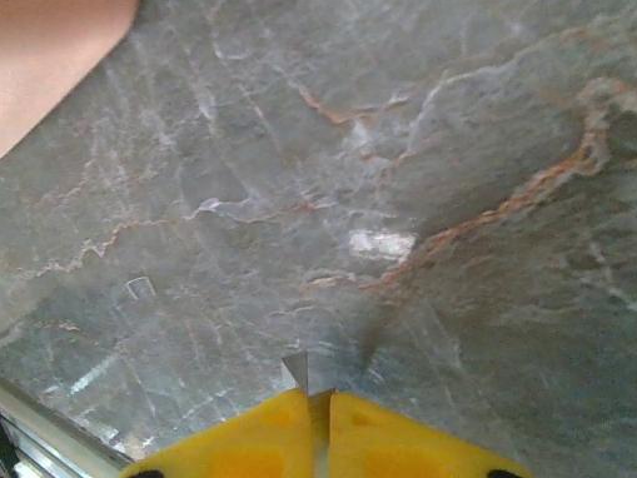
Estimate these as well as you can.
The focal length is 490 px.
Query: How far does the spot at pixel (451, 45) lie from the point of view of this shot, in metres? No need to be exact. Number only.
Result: 0.06
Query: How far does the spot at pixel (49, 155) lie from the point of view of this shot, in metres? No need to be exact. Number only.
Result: 0.15
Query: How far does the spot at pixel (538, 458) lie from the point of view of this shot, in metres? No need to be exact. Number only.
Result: 0.08
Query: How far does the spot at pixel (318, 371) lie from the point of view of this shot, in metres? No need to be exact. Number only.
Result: 0.11
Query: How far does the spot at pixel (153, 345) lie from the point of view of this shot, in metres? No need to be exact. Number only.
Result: 0.15
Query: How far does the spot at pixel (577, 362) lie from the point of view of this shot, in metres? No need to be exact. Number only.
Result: 0.07
